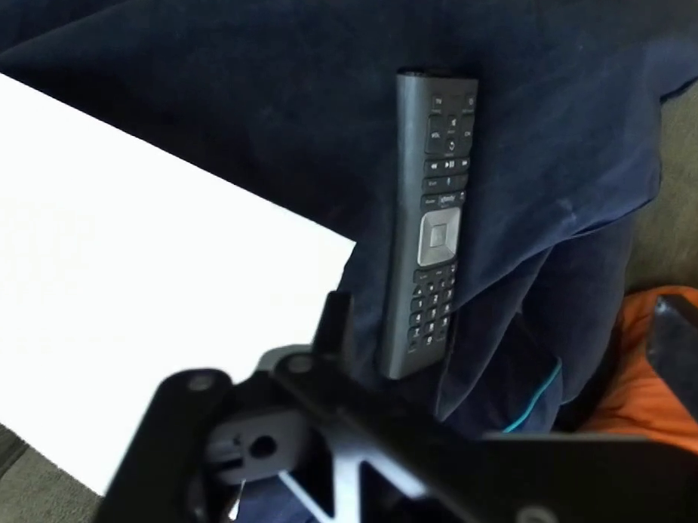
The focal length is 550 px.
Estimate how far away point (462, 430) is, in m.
0.368
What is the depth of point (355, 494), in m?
0.099
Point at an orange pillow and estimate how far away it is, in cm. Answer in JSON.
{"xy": [641, 410], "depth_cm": 47.6}
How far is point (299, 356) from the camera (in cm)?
11.7
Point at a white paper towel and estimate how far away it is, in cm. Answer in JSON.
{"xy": [110, 272], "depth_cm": 30.6}
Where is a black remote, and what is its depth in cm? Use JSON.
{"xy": [436, 97], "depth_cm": 29.6}
